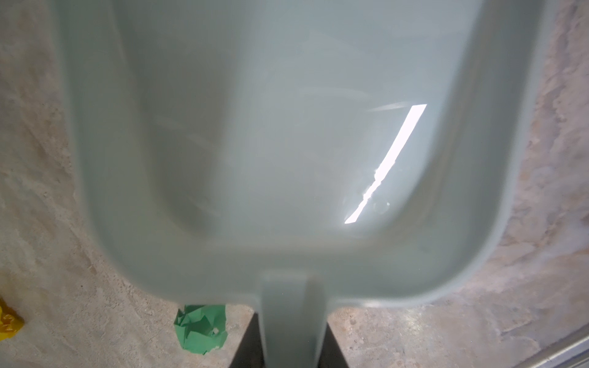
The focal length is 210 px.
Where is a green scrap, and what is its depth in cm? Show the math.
Location: (199, 323)
Edges: (175, 330), (225, 329)
Apparent span = sqrt((225 - 175)^2 + (330 - 329)^2) = 50 px
True span: about 3.6 cm
Depth = focal length * true span / apparent span = 210 * 3.6 / 50 = 15.1 cm
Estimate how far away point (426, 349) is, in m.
0.15
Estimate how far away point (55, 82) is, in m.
0.11
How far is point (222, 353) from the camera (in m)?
0.18
